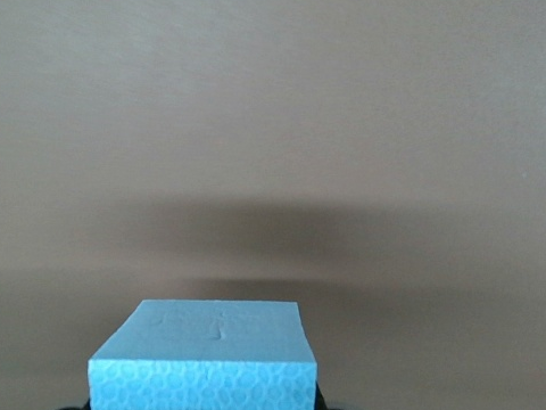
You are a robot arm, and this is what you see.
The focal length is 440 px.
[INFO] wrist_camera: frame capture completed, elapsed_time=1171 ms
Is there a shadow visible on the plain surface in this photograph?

Yes, there is.

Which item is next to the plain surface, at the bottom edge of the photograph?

A light blue, block-shaped item.

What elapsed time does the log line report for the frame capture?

1171 ms

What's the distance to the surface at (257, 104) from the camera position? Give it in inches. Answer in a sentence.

The surface at (257, 104) sits about 9.5 inches away.

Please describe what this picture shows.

The picture shows a light blue, block-shaped item with a bubble-like texture on its front at the bottom edge, against a plain brownish-grey surface with blurred shadows.

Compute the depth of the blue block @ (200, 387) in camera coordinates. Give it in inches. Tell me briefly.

4.4 inches or so.

